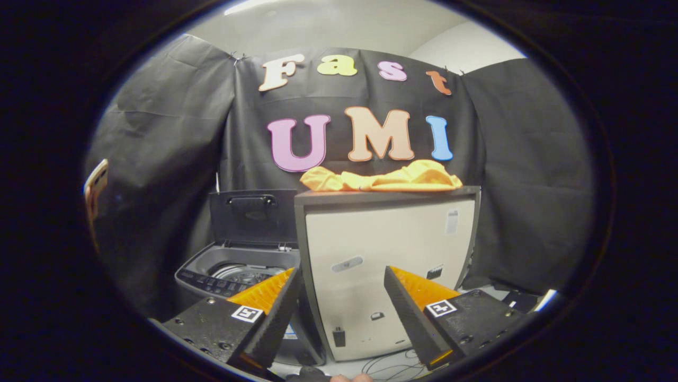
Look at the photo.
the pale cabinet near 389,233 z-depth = 0.272 m.
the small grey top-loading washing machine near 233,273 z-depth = 0.512 m.
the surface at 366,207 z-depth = 0.263 m.
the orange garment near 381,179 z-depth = 0.282 m.
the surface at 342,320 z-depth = 0.289 m.
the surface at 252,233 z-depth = 0.543 m.
